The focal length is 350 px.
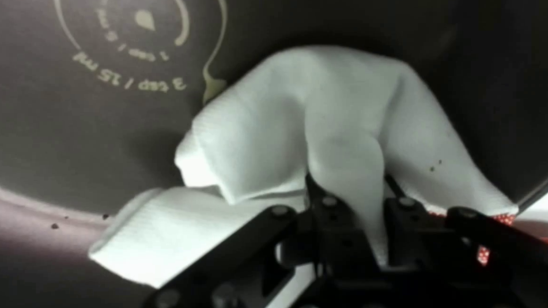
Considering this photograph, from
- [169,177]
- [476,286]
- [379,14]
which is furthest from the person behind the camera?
[169,177]

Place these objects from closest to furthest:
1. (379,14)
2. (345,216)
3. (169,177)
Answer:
(345,216)
(379,14)
(169,177)

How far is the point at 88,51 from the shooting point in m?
0.14

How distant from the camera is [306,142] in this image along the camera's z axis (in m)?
0.15

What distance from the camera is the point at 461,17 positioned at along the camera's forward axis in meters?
0.14

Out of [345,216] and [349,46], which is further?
[349,46]

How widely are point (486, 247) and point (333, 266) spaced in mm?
53

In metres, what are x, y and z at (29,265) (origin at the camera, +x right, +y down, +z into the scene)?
(-0.139, 0.064, 0.202)

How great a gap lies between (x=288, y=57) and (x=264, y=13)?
0.066ft

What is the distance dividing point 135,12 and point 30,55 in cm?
4.6

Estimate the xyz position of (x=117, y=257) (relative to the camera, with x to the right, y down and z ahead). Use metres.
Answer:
(-0.072, 0.047, 0.162)

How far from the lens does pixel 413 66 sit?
0.16 metres

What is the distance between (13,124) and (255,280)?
0.14 meters

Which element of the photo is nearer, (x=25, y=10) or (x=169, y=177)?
(x=25, y=10)

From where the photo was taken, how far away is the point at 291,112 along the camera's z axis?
0.503 ft

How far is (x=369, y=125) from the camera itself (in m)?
0.15

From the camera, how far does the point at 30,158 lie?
0.17 meters

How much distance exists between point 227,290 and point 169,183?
0.384 feet

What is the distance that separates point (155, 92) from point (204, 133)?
0.097 feet

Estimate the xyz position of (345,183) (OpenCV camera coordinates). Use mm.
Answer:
(28, 12, 136)

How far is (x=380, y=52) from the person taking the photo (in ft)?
0.50

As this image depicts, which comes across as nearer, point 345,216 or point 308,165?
point 345,216

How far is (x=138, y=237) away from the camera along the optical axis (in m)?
0.16
